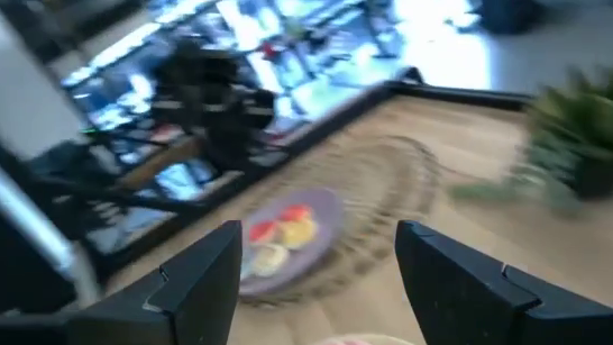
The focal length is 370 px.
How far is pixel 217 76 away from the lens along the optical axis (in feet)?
1.816

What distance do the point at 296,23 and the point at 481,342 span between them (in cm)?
438.9

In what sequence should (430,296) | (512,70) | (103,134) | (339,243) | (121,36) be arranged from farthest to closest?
(121,36), (512,70), (103,134), (339,243), (430,296)

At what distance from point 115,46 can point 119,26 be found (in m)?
0.207

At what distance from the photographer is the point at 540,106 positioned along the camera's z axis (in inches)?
12.30

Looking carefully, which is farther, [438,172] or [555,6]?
[555,6]

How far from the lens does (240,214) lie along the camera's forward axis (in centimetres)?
67.8

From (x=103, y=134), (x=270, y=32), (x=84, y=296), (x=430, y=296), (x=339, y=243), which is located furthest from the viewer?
(x=270, y=32)

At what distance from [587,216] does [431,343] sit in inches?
12.28

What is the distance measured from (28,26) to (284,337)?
145.93 inches

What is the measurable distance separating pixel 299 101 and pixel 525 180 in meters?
3.842

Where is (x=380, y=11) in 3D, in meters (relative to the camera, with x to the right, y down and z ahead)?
(0.839, -1.838, 4.223)

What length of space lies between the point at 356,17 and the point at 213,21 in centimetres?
160.5

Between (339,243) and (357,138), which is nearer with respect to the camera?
(339,243)

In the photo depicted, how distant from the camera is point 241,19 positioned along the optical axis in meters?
3.975

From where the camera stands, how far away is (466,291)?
7.3 centimetres

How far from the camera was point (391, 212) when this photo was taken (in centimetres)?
45.0

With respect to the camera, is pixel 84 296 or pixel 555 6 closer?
pixel 84 296

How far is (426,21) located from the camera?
4288mm

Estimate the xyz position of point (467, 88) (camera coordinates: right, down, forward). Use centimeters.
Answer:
(26.6, -13.9, 61.4)

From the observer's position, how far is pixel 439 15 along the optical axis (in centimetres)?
413.1

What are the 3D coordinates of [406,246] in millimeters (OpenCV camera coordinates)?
(27, 20, 99)

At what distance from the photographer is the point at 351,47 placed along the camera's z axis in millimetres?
4311
